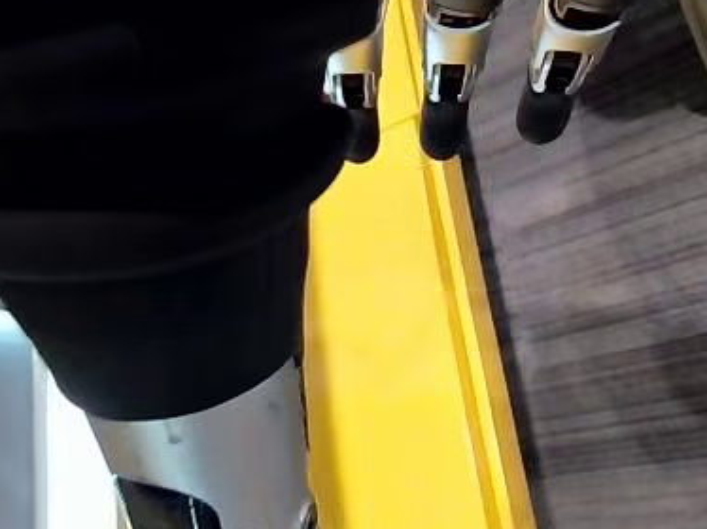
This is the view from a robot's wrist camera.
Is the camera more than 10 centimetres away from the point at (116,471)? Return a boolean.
False
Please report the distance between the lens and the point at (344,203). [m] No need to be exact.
0.53 metres
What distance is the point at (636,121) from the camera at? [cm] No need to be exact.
61 centimetres
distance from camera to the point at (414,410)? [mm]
458 millimetres
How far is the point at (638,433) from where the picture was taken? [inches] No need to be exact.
22 inches
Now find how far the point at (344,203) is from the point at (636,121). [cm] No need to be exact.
33 centimetres
